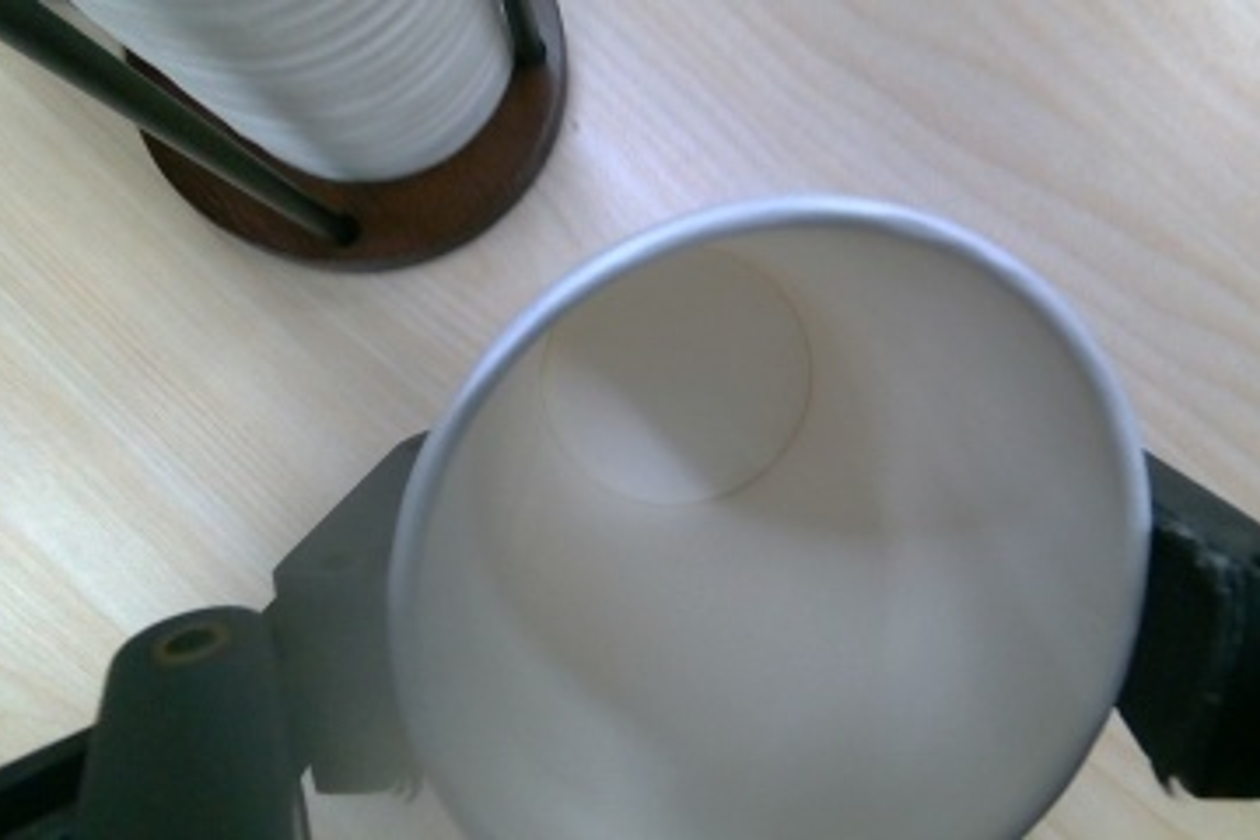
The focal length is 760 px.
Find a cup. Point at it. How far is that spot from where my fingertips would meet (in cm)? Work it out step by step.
Where the fingertips would meet: pixel (748, 463), depth ≈ 11.2 cm
Cup: pixel (768, 561), depth ≈ 13.3 cm
Ahead = object depth - fingertip depth = 13.3 - 11.2 = 2.1 cm
Right of the fingertips ≈ 0.5 cm
Down from the fingertips ≈ 1.8 cm
Total distance = sqrt(ahead^2 + right^2 + down^2) = sqrt(2.1^2 + 0.5^2 + 1.8^2) = 2.8 cm
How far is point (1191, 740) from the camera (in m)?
0.070
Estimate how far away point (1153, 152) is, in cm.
20.9
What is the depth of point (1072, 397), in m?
0.073
